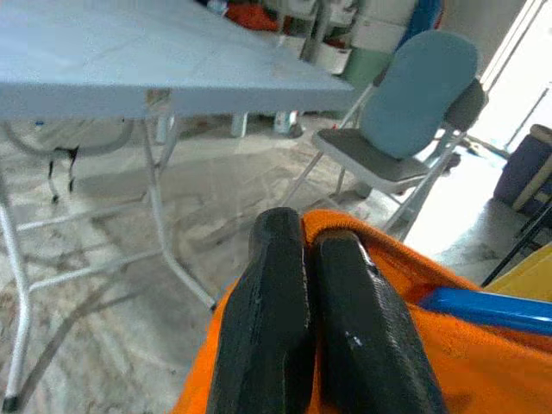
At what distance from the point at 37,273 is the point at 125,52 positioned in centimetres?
77.9

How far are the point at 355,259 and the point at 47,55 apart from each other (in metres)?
0.49

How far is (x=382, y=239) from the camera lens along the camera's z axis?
9.1 centimetres

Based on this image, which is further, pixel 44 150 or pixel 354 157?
pixel 354 157

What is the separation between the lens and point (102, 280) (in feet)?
3.33

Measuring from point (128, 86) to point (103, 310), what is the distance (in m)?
0.75

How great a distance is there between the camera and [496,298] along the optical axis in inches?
3.66

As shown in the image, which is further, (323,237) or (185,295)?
(185,295)

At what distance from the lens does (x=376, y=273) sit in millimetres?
70

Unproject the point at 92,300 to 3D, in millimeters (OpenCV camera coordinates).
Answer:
(-512, 264, 960)

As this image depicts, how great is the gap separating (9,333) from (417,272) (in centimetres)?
105.4

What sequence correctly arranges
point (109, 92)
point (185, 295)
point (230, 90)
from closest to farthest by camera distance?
point (109, 92)
point (230, 90)
point (185, 295)

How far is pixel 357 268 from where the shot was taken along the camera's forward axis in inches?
2.76

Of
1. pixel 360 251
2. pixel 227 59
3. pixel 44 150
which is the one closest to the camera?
pixel 360 251

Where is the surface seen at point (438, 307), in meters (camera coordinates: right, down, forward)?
(0.043, 0.028, 0.093)

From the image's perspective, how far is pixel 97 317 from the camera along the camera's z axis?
0.93m

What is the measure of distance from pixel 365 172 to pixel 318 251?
112.9 cm

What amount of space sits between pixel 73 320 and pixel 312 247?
1.03 m

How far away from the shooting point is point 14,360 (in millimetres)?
754

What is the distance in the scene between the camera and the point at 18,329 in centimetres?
77.9

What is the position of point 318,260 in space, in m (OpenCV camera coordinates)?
(0.009, 0.012, 0.075)

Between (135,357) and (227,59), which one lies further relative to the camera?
(135,357)

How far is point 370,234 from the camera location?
9.1 centimetres
